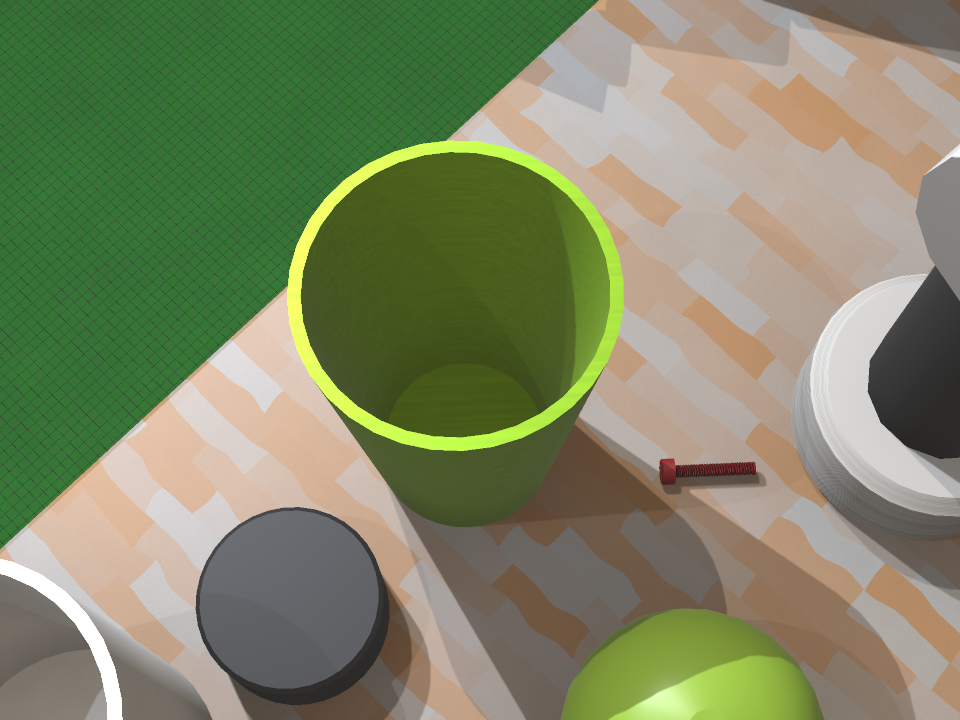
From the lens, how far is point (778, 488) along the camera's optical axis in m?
0.417

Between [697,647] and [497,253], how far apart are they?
4.33 inches

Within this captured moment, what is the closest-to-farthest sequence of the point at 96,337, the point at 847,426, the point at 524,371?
the point at 847,426 < the point at 524,371 < the point at 96,337

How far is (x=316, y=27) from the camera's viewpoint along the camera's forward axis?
1380 mm

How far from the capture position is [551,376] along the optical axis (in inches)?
15.53

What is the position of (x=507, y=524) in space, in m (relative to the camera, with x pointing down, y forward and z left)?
(0.048, 0.414, -0.008)

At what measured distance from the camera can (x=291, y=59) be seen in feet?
4.487

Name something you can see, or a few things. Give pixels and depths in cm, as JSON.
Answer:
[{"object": "bolt", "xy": [701, 470], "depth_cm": 41.3}]

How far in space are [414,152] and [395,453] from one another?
6.9 cm

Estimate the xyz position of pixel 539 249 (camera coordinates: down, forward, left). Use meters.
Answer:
(-0.027, 0.353, -0.015)

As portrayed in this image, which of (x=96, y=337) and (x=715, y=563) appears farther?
(x=96, y=337)

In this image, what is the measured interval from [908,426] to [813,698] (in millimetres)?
76

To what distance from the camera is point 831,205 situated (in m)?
0.448

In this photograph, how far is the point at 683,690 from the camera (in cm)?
33.7

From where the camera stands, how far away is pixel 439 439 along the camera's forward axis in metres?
0.304

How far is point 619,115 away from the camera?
18.12 inches

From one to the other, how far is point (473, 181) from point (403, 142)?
101.2 centimetres

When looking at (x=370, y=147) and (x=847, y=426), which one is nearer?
(x=847, y=426)
